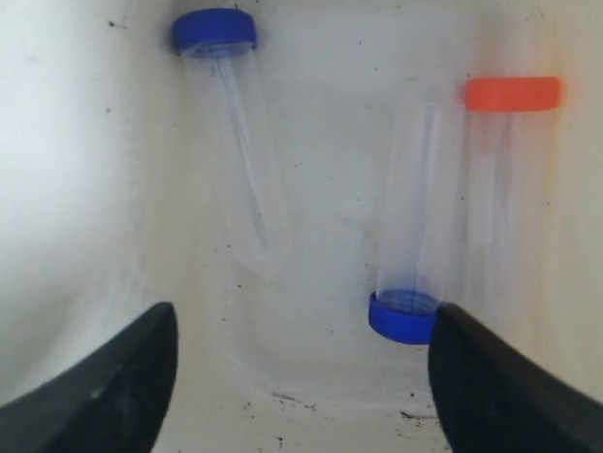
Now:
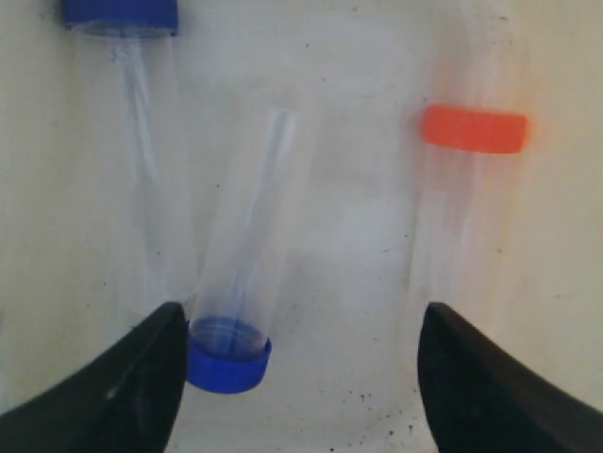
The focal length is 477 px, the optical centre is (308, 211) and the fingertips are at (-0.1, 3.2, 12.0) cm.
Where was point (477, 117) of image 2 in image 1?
[511, 84]
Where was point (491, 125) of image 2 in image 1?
[525, 88]
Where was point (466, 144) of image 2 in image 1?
[504, 108]
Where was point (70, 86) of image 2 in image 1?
[183, 99]
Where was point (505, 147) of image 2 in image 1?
[540, 105]
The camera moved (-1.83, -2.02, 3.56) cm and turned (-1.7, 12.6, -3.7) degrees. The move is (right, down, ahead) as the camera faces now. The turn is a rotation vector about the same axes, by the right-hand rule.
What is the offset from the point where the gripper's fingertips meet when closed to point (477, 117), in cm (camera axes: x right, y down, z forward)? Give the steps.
In image 1: (511, 84)
Lens distortion: small
With the camera's turn undone = (511, 84) rotated by (1.7, -12.6, 3.7) degrees = (405, 87)
Parallax in x = 405 − 477 = -72 px
Pixels from centre = 405 − 308 = 97 px
Depth = (focal length × move right − pixels from centre × move ahead) ÷ parallax = (477 × (-1.83) − 97 × 3.56) ÷ (-72) = (-872.91 − 345.32) ÷ (-72) = -1218.23 ÷ (-72) = 16.9 cm
Right of the camera = (x − centre x) × depth ÷ focal length = (477 − 308) × 16.9 ÷ 477 = 6.0 cm
Down from the camera = (y − centre y) × depth ÷ focal length = (117 − 211) × 16.9 ÷ 477 = -3.3 cm
Offset = (right, down, depth) − fingertips = (6.0, -3.3, 16.9) − (-0.1, 3.2, 12.0) = (6.1, -6.5, 4.9) cm
If I closed now, would that point be between the fingertips? no
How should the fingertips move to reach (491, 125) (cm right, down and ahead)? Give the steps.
In image 1: (525, 88)
Lens distortion: small
With the camera's turn undone = (525, 88) rotated by (1.7, -12.6, 3.7) degrees = (417, 92)
Parallax in x = 417 − 491 = -74 px
Pixels from centre = 417 − 308 = 109 px
Depth = (focal length × move right − pixels from centre × move ahead) ÷ parallax = (477 × (-1.83) − 109 × 3.56) ÷ (-74) = (-872.91 − 388.04) ÷ (-74) = -1260.95 ÷ (-74) = 17.0 cm
Right of the camera = (x − centre x) × depth ÷ focal length = (491 − 308) × 17.0 ÷ 477 = 6.5 cm
Down from the camera = (y − centre y) × depth ÷ focal length = (125 − 211) × 17.0 ÷ 477 = -3.1 cm
Offset = (right, down, depth) − fingertips = (6.5, -3.1, 17.0) − (-0.1, 3.2, 12.0) = (6.6, -6.3, 5.0) cm
If I closed now, would that point be between the fingertips? no
